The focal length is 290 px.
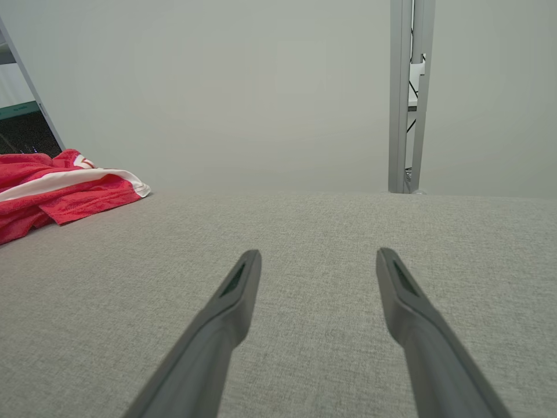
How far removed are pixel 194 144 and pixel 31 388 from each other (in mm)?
621

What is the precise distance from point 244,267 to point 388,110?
0.52 metres

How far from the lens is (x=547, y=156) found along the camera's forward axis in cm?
44.7

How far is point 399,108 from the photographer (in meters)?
0.52

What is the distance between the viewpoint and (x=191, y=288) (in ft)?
0.73

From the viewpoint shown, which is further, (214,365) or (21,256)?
(21,256)

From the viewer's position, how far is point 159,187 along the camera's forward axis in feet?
2.81

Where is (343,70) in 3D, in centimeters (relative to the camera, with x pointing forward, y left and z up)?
(52.0, -12.1, 25.9)

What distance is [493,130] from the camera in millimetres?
468

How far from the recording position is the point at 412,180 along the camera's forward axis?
57.8cm

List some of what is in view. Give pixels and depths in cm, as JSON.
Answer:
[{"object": "pale plain wall", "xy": [232, 87], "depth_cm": 62.0}, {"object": "grey metal post", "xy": [399, 101], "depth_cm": 51.2}]

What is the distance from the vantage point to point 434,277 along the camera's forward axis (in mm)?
187

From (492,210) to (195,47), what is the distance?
61.5 cm

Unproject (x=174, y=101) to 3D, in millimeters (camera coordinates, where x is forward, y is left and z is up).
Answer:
(693, 240, 249)

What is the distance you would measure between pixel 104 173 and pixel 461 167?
2.011ft

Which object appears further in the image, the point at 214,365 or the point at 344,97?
the point at 344,97

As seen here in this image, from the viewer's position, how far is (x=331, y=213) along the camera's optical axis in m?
0.30
